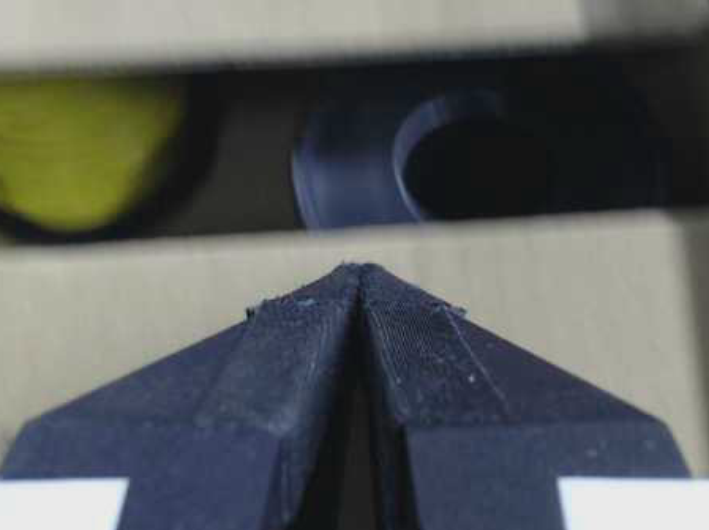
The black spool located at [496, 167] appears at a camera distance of 20 cm.
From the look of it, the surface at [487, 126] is 21 cm from the camera.
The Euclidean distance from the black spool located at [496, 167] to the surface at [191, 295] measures 7 cm.
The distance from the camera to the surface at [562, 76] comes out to 21 cm.
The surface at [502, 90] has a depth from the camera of 21 cm.
